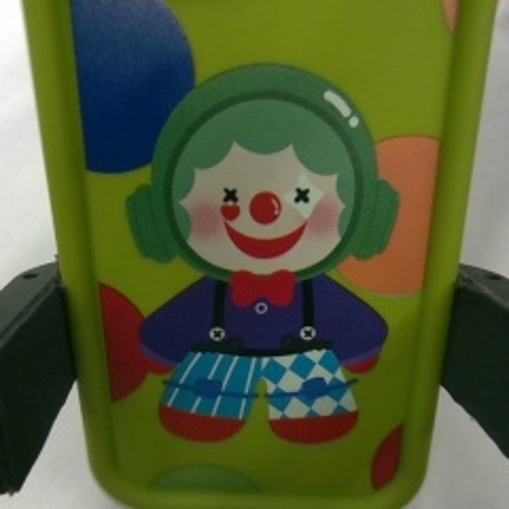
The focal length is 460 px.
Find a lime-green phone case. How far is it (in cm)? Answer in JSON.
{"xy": [257, 121], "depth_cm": 7.4}
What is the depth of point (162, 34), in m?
0.070
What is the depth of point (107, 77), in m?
0.072
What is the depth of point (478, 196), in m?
0.172
